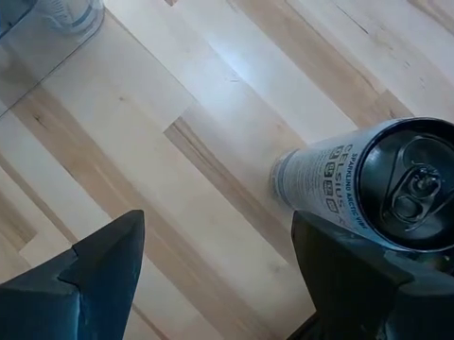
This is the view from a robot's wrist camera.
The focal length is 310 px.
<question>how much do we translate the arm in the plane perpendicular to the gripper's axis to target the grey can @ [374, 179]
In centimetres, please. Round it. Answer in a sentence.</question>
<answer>The gripper is lined up with the grey can @ [374, 179] once it moves 7 cm right and 1 cm up.</answer>
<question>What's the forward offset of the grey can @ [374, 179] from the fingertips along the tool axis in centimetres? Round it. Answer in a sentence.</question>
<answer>The grey can @ [374, 179] lies ahead of the gripper tips, along the gripper axis, by 2 cm.</answer>
